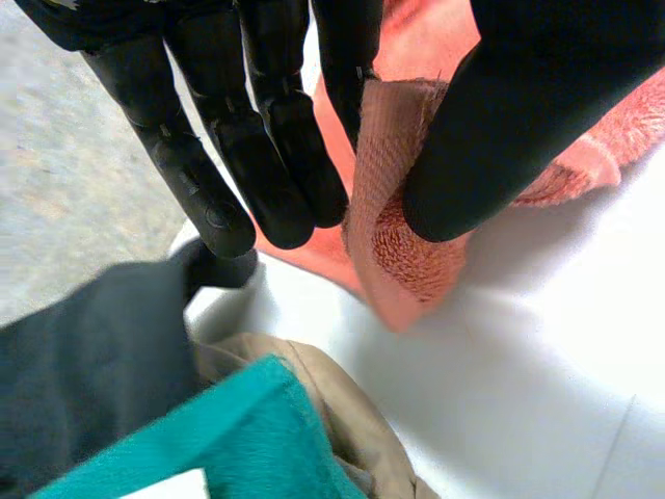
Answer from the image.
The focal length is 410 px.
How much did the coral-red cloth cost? Can't tell from the photo.
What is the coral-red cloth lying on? The coral-red cloth is lying on a smooth white surface.
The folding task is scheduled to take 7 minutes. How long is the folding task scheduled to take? The folding task is scheduled to take 7 minutes.
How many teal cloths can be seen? There is one teal cloth in view.
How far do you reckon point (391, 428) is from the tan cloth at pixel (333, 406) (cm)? 2.9 centimeters
